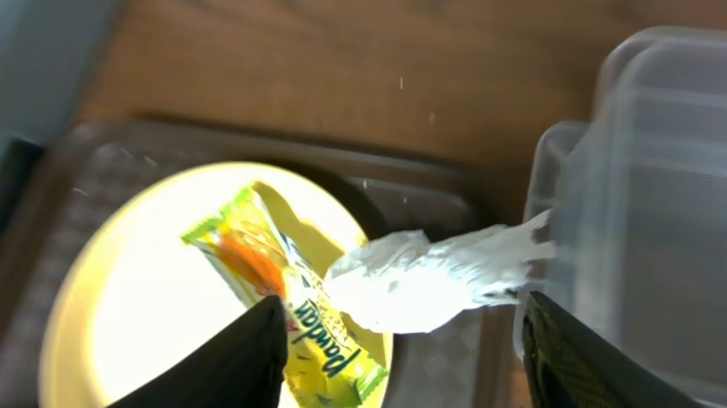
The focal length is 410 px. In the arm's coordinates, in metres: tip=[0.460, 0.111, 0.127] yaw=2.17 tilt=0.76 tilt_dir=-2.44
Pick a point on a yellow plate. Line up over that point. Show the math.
Yellow plate: at (145, 302)
Going straight down, the gripper lands at: (416, 325)
Error right in the picture ~ -0.157 m
Error up in the picture ~ 0.010 m
Picture right, in the arm's axes = (cos(yaw), sin(yaw)) = (cos(2.17), sin(2.17)) = (-0.564, 0.826)
Picture up, in the arm's axes = (-sin(yaw), cos(yaw)) = (-0.826, -0.564)
Move = error right * picture right + error up * picture up = -0.157 * (-0.564, 0.826) + 0.010 * (-0.826, -0.564) = (0.080, -0.135) m
Goal = tip + move = (0.460, 0.111) + (0.080, -0.135) = (0.540, -0.024) m
Length of the move = sqrt(0.080**2 + (-0.135)**2) = 0.157 m
Lined up to begin with (within 0.02 m)? 0.157 >= 0.02, so no
